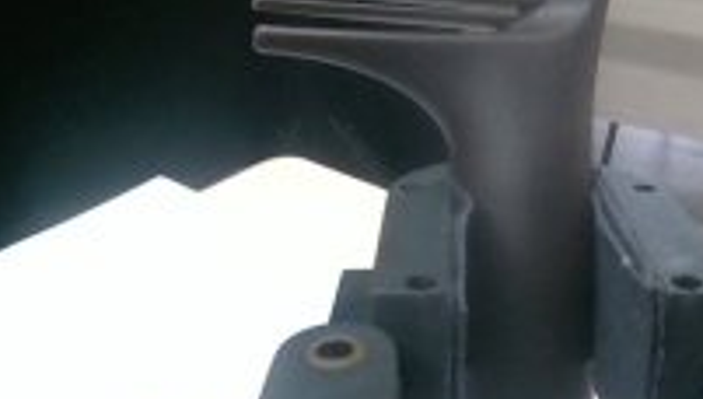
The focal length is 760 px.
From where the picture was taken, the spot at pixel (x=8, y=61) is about 1.186 meters away.
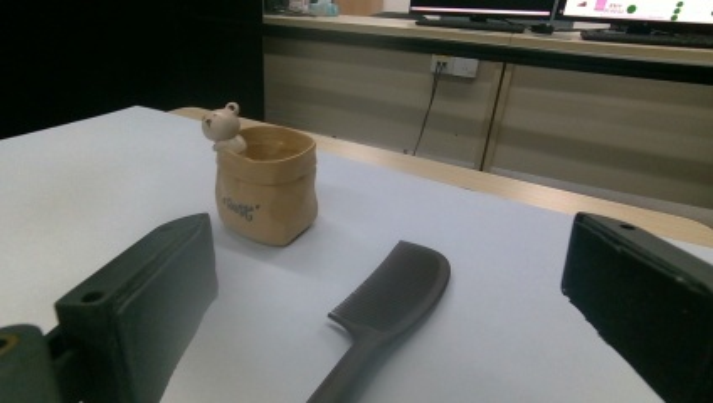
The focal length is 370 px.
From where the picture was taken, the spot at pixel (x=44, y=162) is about 0.417 meters away.
